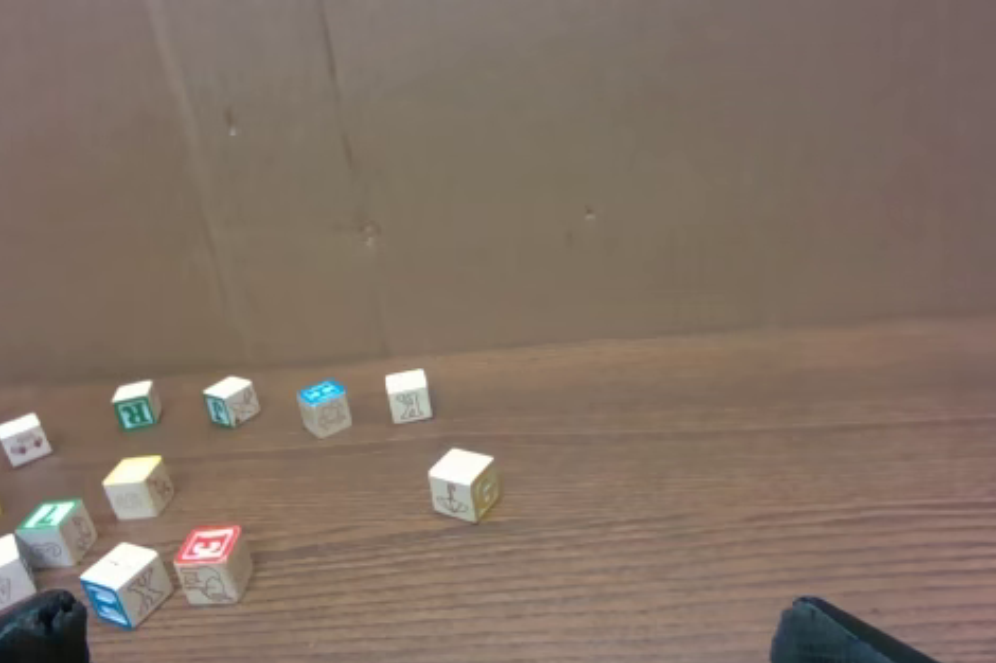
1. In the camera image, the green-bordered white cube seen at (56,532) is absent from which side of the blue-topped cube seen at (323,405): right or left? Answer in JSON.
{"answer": "right"}
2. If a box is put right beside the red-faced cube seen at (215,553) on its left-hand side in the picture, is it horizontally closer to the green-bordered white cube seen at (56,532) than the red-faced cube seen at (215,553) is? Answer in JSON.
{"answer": "yes"}
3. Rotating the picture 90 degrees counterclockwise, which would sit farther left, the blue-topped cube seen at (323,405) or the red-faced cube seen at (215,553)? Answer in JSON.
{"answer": "the blue-topped cube"}
